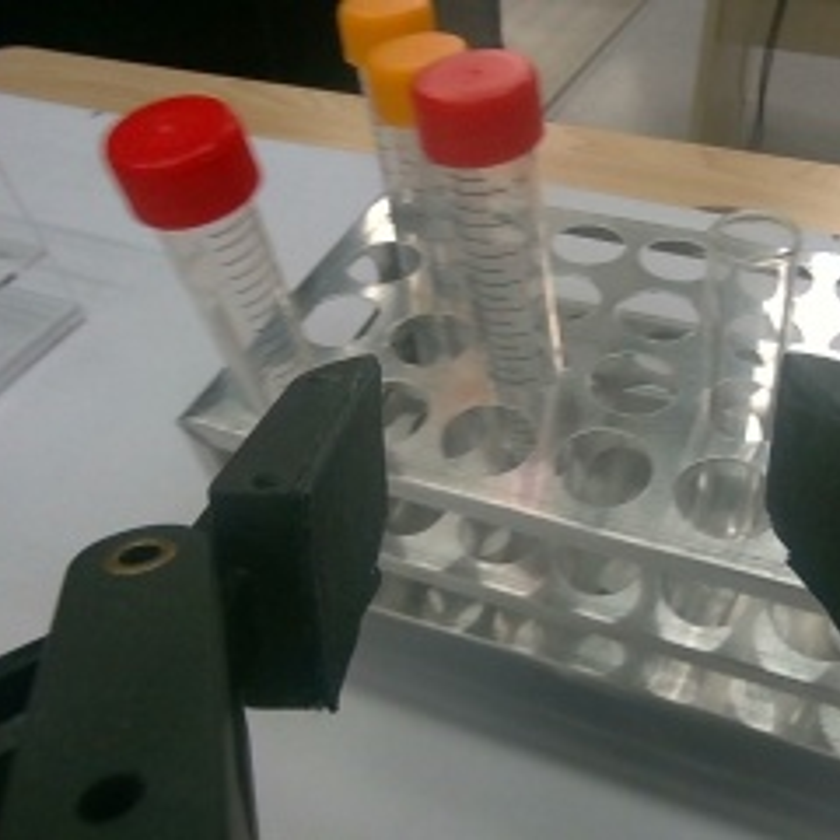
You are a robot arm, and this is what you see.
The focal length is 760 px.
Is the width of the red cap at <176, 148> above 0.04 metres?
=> No
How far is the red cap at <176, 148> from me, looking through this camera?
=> 11.1 centimetres
